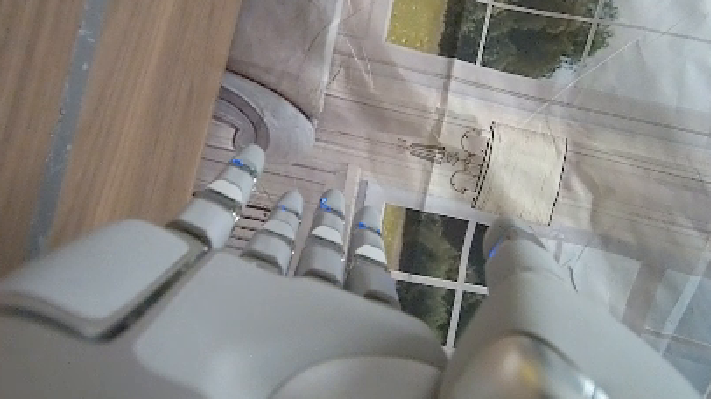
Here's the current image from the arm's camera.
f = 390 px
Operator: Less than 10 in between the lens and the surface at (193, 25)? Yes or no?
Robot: No.
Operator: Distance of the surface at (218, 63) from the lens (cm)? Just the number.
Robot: 44.7
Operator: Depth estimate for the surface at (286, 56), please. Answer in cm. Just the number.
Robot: 49.8
